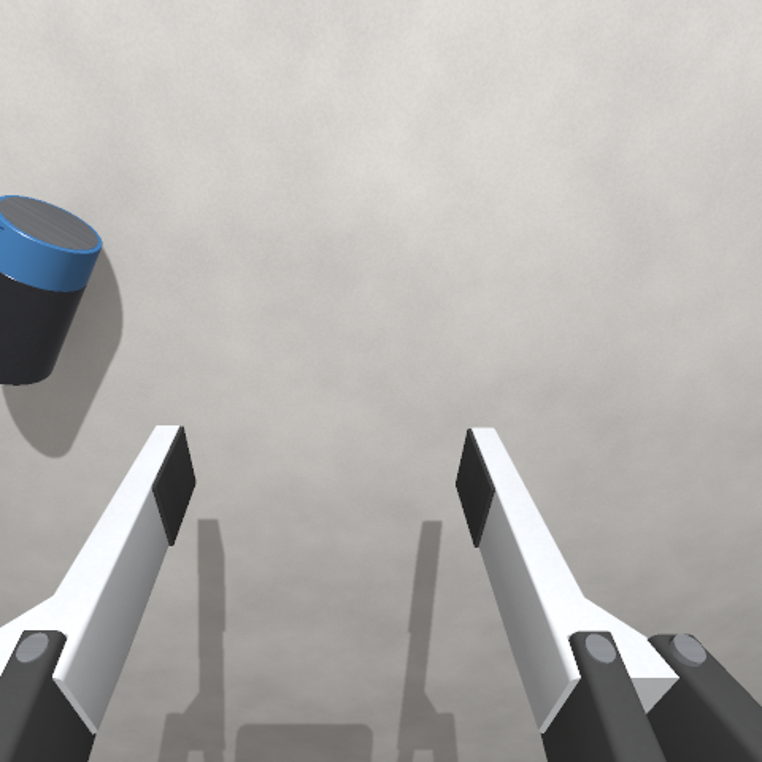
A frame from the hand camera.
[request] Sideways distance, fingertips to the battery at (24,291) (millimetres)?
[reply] 80 millimetres to the left
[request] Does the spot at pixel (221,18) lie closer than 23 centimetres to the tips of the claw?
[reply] yep
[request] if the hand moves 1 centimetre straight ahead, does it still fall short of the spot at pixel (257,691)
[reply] yep
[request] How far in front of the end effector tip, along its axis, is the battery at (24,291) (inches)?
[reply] 0.5 inches
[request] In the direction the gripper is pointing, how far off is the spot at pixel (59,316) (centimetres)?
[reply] 2.0 centimetres
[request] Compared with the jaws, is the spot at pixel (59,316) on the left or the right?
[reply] left
